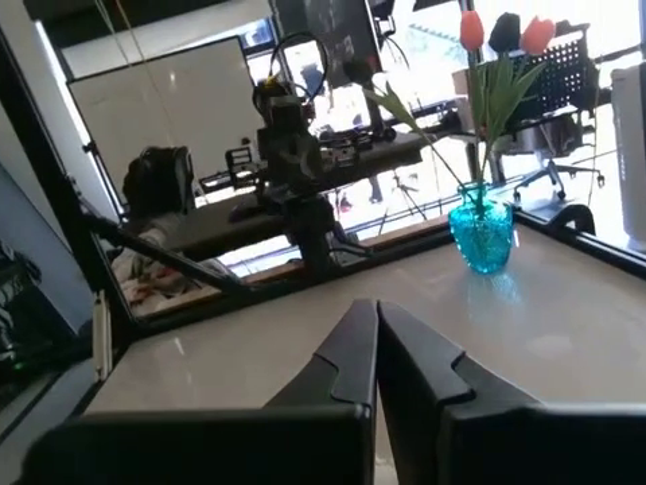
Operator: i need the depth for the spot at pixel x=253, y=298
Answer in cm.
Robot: Roughly 76.9 cm.
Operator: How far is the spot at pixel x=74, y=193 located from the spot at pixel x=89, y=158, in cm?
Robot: Roughly 277.2 cm.
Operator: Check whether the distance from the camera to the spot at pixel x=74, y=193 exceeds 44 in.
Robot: No.
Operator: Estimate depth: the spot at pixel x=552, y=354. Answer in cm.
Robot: Roughly 41.8 cm.
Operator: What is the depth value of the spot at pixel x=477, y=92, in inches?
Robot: Roughly 22.5 in.
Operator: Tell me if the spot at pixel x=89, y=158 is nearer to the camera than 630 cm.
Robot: Yes.
